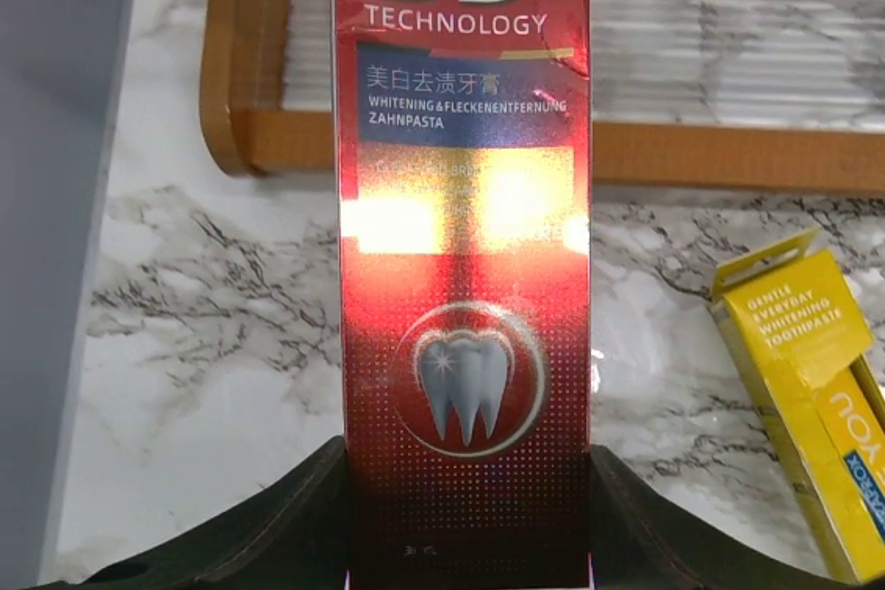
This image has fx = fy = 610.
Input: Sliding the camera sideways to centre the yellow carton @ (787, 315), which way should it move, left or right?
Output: Right.
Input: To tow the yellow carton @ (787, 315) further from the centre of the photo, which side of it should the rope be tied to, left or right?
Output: Right.
